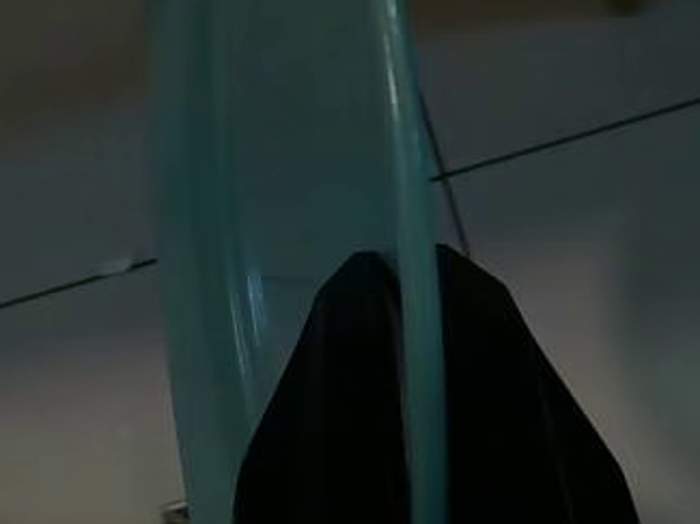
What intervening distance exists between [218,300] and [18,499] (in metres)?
0.552

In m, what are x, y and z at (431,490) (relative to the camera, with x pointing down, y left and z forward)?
(0.018, -0.006, 0.070)

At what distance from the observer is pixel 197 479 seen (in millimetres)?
203

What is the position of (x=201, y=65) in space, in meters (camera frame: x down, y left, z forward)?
(-0.043, 0.032, 0.184)

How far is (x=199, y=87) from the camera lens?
187 mm

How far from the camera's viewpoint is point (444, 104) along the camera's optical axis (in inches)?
26.98

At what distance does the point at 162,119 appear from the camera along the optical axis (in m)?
0.205

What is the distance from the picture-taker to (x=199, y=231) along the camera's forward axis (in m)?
0.198

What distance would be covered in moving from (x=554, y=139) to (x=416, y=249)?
629 mm

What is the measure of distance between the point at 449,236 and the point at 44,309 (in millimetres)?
324

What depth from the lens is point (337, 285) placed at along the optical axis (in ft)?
0.289

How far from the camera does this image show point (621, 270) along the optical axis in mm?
668

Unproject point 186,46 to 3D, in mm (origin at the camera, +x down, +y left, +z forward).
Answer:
(-48, 36, 188)

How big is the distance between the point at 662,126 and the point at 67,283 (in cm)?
48.3

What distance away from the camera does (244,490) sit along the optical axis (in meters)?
0.074

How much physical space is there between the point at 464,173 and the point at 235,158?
0.514 metres

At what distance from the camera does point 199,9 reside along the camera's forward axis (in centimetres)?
17.8
